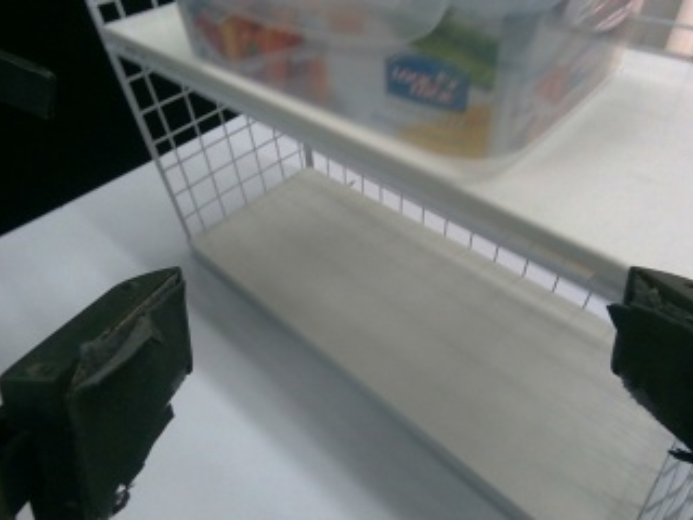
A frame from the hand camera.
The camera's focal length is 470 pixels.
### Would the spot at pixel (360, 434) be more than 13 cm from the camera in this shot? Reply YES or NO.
YES

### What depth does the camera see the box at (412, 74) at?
15.2 cm

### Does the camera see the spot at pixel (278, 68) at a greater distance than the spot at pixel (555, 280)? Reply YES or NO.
NO

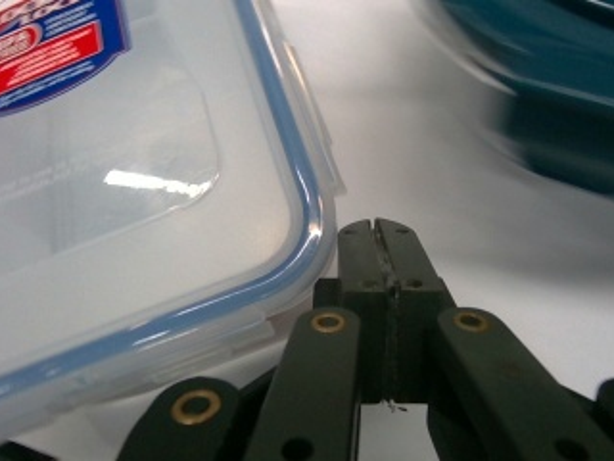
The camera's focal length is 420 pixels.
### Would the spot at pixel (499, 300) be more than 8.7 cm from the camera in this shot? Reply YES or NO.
YES

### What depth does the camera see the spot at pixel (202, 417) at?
5.5 cm

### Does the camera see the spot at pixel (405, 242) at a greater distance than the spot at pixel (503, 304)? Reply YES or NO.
NO

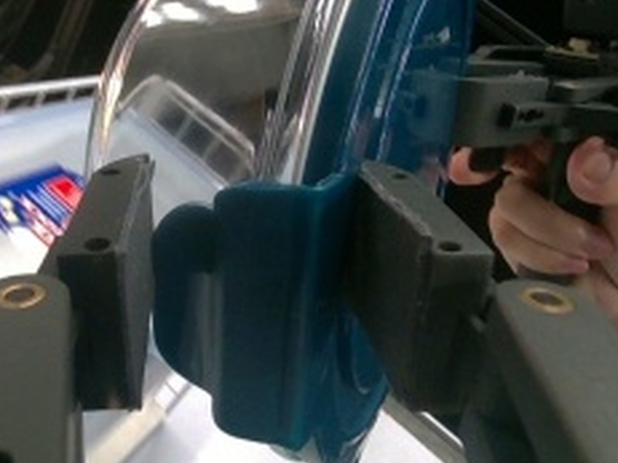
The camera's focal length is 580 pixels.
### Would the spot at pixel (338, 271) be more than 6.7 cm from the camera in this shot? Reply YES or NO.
YES

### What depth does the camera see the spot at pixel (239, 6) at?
13.4 cm

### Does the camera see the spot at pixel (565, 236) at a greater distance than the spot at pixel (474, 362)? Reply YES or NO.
YES

